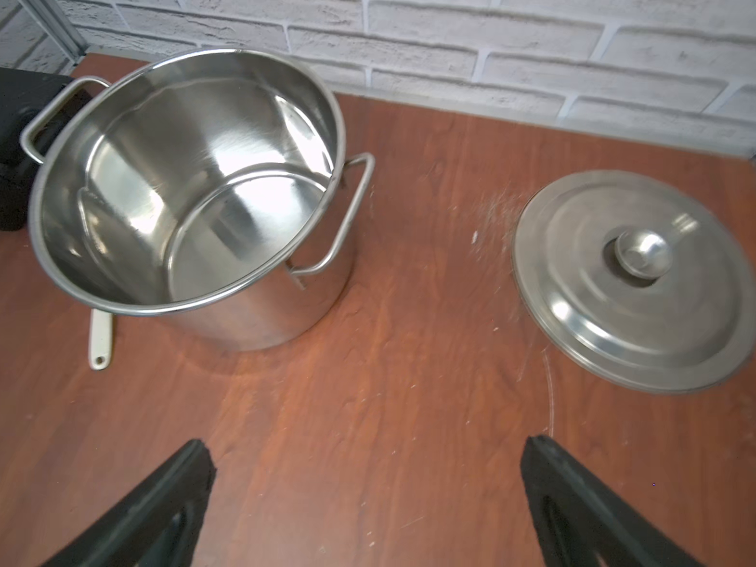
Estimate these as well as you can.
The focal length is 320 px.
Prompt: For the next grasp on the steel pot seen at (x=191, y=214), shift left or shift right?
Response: I'm going with left.

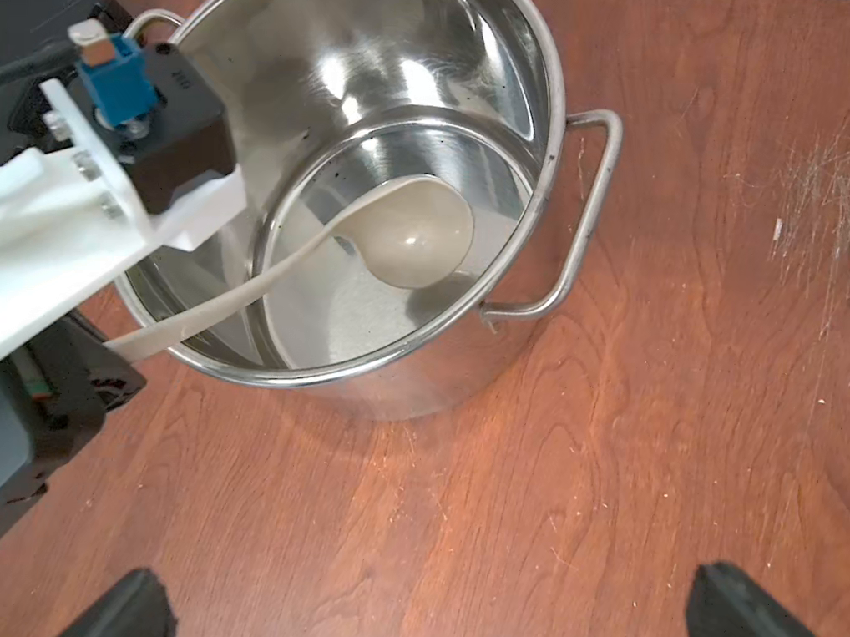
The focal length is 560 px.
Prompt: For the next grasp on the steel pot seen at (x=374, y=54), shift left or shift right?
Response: I'm going with left.

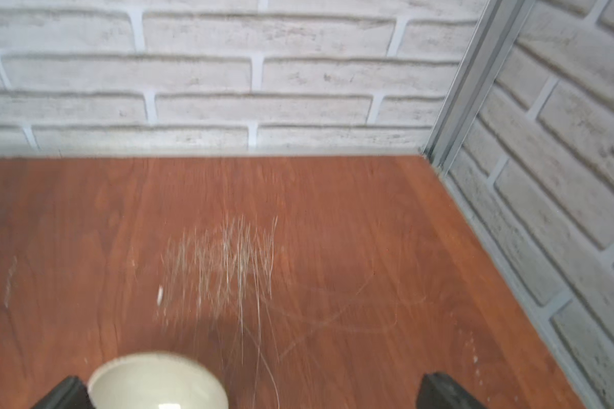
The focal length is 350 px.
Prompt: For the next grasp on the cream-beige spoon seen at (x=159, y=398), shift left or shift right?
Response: I'm going with left.

